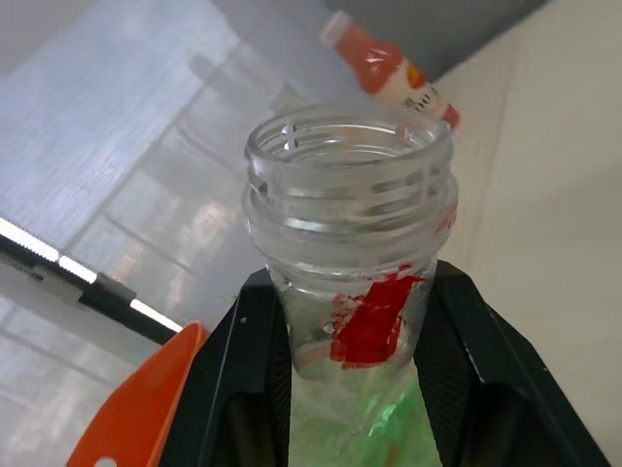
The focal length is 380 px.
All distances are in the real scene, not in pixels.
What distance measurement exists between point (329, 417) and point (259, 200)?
0.060m

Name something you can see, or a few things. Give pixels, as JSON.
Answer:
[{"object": "uncapped clear bottle", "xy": [350, 233]}]

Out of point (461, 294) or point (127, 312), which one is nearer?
point (461, 294)

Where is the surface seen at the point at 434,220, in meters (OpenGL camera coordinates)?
(0.022, 0.002, -0.067)

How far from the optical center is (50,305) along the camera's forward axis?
0.611 m

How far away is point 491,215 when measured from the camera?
33.6cm

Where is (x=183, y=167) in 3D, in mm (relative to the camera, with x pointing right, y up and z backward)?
(-258, 127, -782)

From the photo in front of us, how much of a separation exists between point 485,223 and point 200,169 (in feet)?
2.007

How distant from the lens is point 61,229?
648mm

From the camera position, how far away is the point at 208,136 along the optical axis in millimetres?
826

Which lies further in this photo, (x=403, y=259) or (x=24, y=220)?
(x=24, y=220)

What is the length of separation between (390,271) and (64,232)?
0.726 m

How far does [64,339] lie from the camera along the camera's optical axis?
610mm

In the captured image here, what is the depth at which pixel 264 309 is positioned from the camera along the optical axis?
0.070m

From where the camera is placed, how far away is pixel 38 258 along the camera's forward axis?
0.588m

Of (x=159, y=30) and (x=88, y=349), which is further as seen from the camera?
(x=159, y=30)

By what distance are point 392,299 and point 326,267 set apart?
0.045 feet

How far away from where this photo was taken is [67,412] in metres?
0.588
